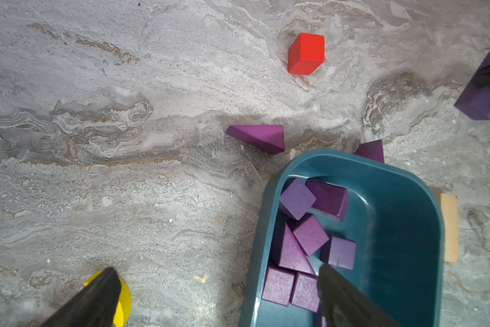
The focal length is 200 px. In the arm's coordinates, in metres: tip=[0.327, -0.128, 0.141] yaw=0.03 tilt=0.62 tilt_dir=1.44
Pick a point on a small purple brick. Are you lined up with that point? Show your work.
Small purple brick: at (297, 199)
Spot straight below the gripper: (205, 227)
Error right in the picture ≈ 0.091 m
Error up in the picture ≈ 0.029 m
Picture right, in the arm's axes = (cos(yaw), sin(yaw)) = (cos(0.03), sin(0.03)) = (1.000, 0.030)
Picture up, in the arm's axes = (-sin(yaw), cos(yaw)) = (-0.030, 1.000)
Move = error right * picture right + error up * picture up = 0.091 * (1.000, 0.030) + 0.029 * (-0.030, 1.000) = (0.090, 0.032) m
New position = tip + move = (0.327, -0.128) + (0.090, 0.032) = (0.417, -0.096) m
Length of the move = sqrt(0.090^2 + 0.032^2) = 0.096 m
Lined up (within 0.02 m)? 0.096 >= 0.02, so no
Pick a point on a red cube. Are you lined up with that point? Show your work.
Red cube: at (307, 47)
Spot straight below the gripper: (205, 227)
Error right in the picture ≈ 0.110 m
Error up in the picture ≈ 0.183 m
Picture right, in the arm's axes = (cos(yaw), sin(yaw)) = (cos(0.03), sin(0.03)) = (1.000, 0.030)
Picture up, in the arm's axes = (-sin(yaw), cos(yaw)) = (-0.030, 1.000)
Move = error right * picture right + error up * picture up = 0.110 * (1.000, 0.030) + 0.183 * (-0.030, 1.000) = (0.105, 0.186) m
New position = tip + move = (0.327, -0.128) + (0.105, 0.186) = (0.432, 0.058) m
Length of the move = sqrt(0.105^2 + 0.186^2) = 0.214 m
Lined up (within 0.02 m)? 0.214 >= 0.02, so no
